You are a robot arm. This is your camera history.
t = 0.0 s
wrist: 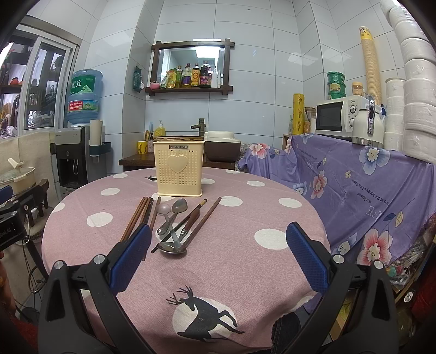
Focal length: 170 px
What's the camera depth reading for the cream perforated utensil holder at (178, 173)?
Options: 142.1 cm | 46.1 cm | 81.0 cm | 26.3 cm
46.1 cm
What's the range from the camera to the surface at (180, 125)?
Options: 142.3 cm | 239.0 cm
142.3 cm
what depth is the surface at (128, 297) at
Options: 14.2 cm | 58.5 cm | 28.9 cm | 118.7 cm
14.2 cm
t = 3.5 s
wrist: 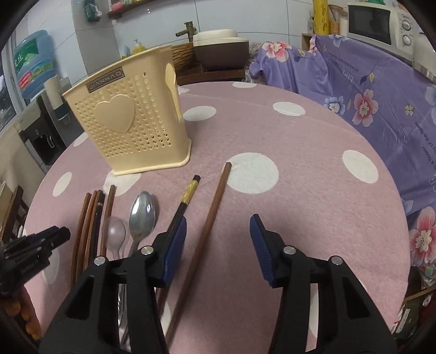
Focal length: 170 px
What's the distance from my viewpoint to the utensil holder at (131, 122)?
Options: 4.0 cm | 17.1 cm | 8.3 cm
17.1 cm
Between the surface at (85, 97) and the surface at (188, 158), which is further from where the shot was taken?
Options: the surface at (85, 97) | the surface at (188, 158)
the surface at (188, 158)
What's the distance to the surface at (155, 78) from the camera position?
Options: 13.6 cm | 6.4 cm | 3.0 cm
13.6 cm
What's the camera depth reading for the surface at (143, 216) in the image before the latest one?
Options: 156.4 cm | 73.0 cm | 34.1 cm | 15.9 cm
34.1 cm
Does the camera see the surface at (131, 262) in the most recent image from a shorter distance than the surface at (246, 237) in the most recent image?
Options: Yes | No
Yes
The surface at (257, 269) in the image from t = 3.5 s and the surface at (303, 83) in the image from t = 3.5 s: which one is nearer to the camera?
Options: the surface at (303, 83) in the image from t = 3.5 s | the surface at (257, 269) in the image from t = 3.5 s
the surface at (257, 269) in the image from t = 3.5 s
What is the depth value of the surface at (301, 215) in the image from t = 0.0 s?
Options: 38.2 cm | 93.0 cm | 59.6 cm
38.2 cm
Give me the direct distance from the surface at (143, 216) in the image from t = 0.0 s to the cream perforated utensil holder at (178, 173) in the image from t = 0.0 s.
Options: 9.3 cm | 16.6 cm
16.6 cm
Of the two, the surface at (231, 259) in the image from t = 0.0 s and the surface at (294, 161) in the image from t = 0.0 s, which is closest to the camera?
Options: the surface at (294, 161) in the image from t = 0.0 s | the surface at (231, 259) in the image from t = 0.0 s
the surface at (231, 259) in the image from t = 0.0 s
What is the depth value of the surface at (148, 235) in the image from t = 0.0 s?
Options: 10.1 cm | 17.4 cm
10.1 cm
